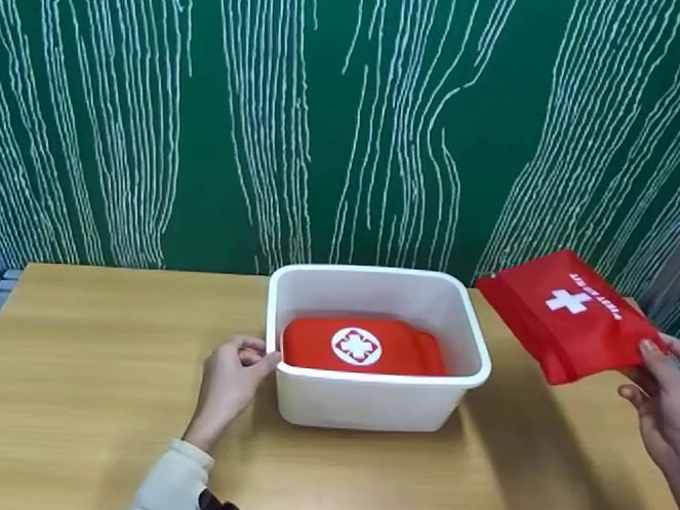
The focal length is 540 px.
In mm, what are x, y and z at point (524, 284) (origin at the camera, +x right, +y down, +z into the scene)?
(230, 37, 719)

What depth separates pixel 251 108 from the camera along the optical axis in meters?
0.77

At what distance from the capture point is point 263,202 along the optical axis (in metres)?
0.88

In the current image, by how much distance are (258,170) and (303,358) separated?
0.991 feet

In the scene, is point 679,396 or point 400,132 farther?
point 400,132

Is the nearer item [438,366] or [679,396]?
[679,396]

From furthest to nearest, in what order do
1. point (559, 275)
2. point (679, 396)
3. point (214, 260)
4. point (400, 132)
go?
point (214, 260)
point (400, 132)
point (559, 275)
point (679, 396)

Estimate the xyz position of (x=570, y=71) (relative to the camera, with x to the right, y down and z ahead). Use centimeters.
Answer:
(30.2, -24.3, 76.2)

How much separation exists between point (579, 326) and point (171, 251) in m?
0.65

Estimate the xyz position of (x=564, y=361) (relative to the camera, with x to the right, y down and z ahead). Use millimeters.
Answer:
(234, 112, 608)

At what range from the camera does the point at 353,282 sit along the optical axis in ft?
2.66

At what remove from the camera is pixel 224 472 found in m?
0.69

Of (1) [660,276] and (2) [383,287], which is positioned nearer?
(2) [383,287]

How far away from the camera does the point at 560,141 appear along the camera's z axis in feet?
2.73

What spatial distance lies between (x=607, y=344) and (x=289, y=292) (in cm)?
39.7

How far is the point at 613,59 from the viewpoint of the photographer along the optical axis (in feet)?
2.47

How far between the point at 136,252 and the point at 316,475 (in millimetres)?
502

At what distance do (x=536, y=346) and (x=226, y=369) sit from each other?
34.3 cm

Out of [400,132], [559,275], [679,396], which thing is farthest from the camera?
[400,132]

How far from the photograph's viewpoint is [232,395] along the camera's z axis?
22.45 inches

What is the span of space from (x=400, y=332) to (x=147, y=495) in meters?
0.43

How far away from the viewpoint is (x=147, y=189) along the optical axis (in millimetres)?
851

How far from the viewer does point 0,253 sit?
917 mm
